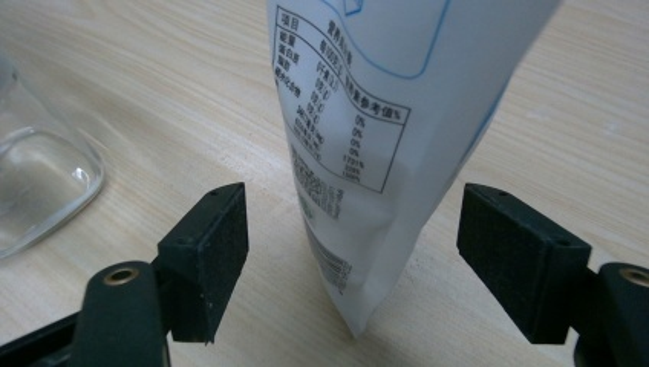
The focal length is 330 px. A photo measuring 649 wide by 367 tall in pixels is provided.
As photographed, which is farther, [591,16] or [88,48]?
[591,16]

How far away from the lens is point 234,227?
86 millimetres

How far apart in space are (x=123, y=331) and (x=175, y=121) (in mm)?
171

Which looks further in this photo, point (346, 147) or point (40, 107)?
point (40, 107)

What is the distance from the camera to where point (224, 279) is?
0.078 m

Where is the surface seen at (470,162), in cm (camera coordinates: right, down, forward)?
(8.4, -1.2, 18.9)

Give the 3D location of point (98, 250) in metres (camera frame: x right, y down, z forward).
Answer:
(-0.107, 0.032, 0.158)

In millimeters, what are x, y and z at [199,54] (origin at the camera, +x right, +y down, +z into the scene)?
(-87, -91, 233)

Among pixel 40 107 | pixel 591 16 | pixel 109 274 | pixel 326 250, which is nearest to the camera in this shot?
pixel 109 274

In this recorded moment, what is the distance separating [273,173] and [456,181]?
0.101 meters

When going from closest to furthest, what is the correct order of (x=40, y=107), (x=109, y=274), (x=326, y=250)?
1. (x=109, y=274)
2. (x=326, y=250)
3. (x=40, y=107)

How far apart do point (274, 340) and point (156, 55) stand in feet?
0.670

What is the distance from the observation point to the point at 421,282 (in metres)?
0.153

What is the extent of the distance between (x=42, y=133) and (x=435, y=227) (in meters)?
0.227

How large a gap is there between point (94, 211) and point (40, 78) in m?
0.118

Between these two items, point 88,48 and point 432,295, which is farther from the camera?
point 88,48

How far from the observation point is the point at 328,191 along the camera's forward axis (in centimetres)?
8.4

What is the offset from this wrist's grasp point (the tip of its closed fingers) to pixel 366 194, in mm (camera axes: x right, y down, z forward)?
(1, -4, -36)

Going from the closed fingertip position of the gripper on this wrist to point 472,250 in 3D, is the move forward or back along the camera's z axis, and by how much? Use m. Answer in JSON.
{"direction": "back", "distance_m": 0.018}

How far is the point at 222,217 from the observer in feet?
0.256

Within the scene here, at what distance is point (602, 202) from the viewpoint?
6.99 inches

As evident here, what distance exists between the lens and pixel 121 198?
172 mm

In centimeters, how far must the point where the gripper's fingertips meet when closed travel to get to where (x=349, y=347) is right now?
6.8

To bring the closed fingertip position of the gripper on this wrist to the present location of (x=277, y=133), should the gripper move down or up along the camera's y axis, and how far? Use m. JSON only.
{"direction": "up", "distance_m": 0.036}

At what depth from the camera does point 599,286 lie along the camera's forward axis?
0.208 feet

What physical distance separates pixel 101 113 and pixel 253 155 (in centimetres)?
10.0

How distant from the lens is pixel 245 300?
14.8 centimetres
